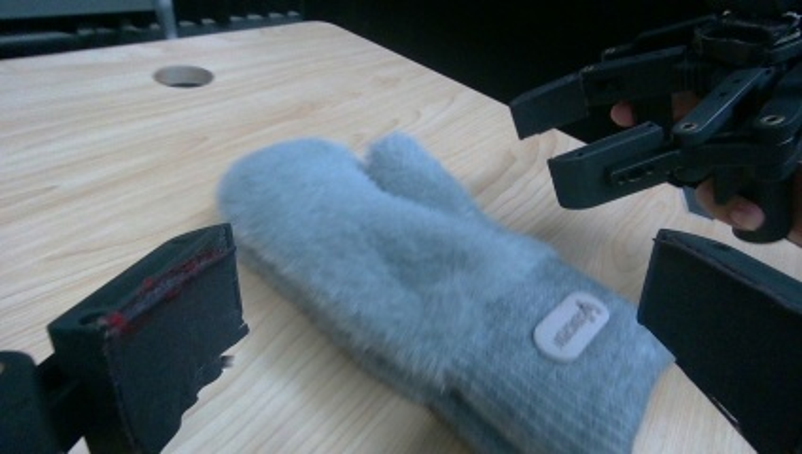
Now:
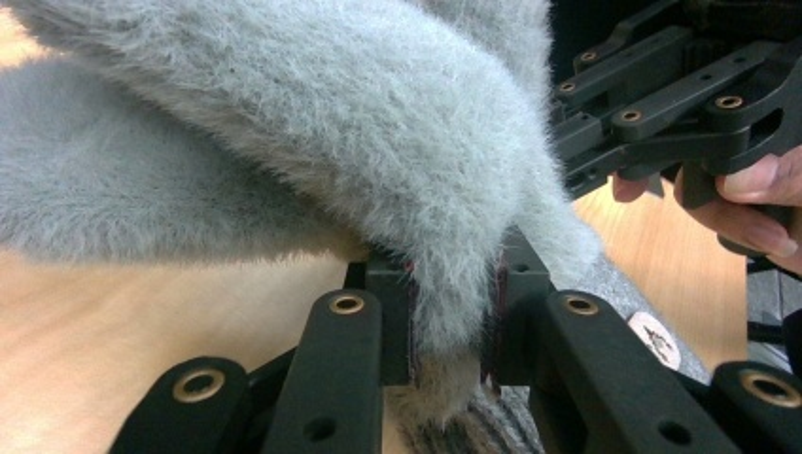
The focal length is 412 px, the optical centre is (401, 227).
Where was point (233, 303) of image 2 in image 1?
hidden
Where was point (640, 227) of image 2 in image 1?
hidden
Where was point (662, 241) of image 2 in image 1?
hidden
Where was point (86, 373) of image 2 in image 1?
hidden
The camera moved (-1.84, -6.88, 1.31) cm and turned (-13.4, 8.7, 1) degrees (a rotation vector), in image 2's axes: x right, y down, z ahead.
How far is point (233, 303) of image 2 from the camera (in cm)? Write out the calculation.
In image 1: hidden, so can't triangulate
Estimated depth ~ 20.3 cm
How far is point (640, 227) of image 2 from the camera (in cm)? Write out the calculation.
In image 1: hidden, so can't triangulate
Estimated depth ~ 32.7 cm
